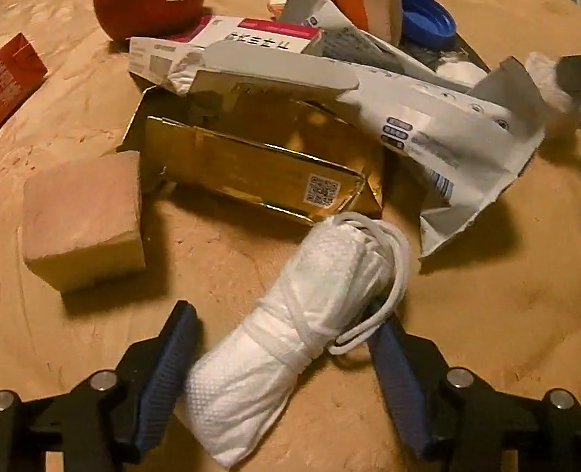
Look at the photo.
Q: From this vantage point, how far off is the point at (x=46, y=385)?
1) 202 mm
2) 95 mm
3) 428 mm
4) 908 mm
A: 2
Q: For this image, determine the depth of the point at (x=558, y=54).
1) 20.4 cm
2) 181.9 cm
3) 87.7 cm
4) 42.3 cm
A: 1
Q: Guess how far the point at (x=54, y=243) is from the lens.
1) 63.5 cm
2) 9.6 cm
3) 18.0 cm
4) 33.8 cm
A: 2
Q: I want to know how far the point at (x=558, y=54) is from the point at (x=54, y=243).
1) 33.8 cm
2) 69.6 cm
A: 1
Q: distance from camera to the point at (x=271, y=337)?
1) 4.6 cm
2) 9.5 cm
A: 2
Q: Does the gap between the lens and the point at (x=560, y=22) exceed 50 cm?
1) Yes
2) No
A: 2
